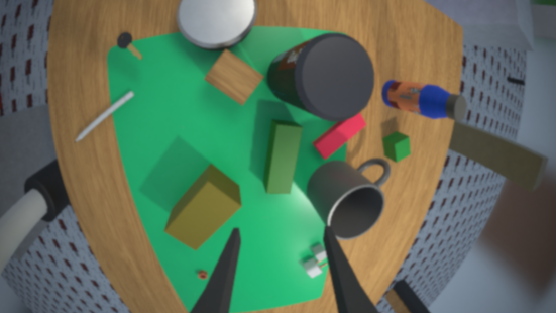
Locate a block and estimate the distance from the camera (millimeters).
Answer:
[282, 155], 249 millimeters

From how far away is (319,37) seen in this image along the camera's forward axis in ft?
0.420

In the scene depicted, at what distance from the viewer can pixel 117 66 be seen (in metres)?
0.195

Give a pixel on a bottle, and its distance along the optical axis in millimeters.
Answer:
[424,100], 205 millimeters

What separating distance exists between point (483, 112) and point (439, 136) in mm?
2355

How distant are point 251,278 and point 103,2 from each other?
502 mm

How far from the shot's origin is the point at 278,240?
335 mm

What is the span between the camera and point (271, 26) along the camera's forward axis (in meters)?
0.223

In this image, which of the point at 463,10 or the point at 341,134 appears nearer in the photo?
the point at 341,134

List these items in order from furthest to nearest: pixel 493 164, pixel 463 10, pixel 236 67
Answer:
1. pixel 493 164
2. pixel 463 10
3. pixel 236 67

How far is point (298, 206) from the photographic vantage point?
318mm

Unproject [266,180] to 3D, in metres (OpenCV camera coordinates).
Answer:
(-0.014, 0.029, 0.265)

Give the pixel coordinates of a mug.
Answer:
(355, 204)

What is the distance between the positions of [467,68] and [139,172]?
7.813 feet

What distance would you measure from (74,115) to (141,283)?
33.2 centimetres

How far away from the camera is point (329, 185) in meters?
0.258

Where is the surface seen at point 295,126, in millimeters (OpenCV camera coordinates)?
(19, -34, 240)

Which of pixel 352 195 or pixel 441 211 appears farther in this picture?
pixel 441 211

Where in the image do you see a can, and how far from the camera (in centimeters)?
[324,77], 13.6 centimeters

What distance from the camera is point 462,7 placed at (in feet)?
2.534

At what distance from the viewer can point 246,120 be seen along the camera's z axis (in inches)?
10.13
